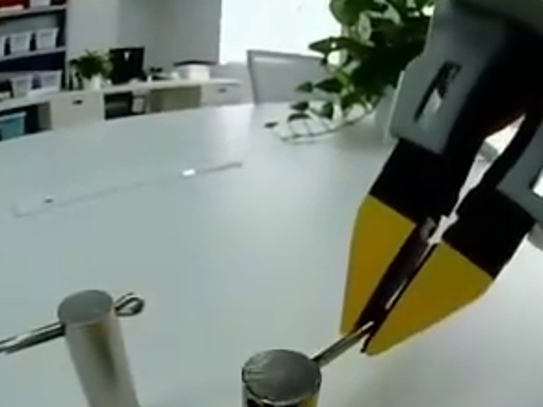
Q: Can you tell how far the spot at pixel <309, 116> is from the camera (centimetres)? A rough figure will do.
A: 67 centimetres.
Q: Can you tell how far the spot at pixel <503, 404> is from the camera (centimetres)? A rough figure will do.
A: 15 centimetres.
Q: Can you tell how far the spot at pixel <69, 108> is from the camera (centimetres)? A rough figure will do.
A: 244 centimetres.
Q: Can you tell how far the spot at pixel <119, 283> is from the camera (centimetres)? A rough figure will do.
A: 24 centimetres.
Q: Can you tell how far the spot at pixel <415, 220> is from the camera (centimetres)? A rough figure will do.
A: 12 centimetres.
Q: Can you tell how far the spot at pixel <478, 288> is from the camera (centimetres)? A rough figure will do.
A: 10 centimetres.
